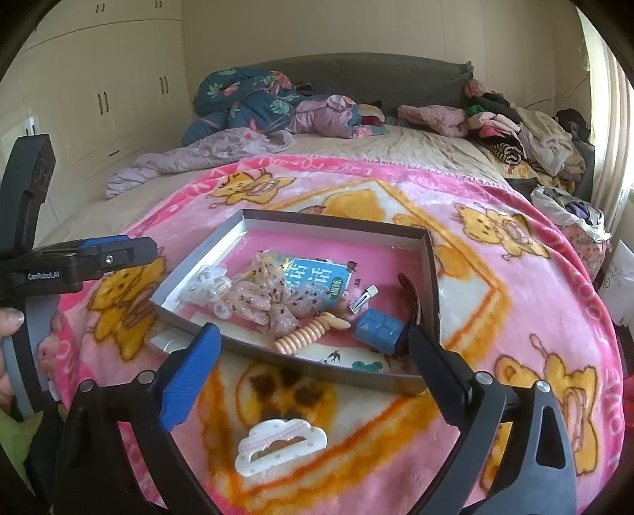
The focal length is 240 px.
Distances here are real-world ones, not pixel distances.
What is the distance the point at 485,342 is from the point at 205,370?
26.3 centimetres

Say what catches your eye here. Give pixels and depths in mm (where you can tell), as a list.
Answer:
- shallow grey box (430, 273): 265 mm
- floral scrunchie (270, 305): 237 mm
- white cloud-shaped clip (281, 446): 145 mm
- orange spiral tie (303, 337)
- dark hair clip (410, 297): 237 mm
- small blue box (379, 331): 209 mm

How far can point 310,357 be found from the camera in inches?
8.61

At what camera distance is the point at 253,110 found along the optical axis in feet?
3.590

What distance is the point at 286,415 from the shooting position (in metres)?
0.178

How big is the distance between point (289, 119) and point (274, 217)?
1.029 meters

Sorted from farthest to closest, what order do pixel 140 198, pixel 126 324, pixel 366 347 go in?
pixel 140 198
pixel 126 324
pixel 366 347

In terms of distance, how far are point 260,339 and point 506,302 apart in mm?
308

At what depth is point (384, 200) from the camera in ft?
1.570

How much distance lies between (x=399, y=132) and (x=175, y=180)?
1205 mm

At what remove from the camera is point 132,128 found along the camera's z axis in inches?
63.11

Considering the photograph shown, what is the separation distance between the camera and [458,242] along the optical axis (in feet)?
1.148

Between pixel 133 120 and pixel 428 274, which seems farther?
pixel 133 120

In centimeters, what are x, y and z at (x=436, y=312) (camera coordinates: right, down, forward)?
(11.7, 5.0, 21.1)

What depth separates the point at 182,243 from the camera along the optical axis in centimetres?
38.6

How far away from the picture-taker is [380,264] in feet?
1.054

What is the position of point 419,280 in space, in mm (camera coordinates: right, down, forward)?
(133, 25, 291)

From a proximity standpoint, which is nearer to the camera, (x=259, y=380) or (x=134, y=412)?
(x=134, y=412)
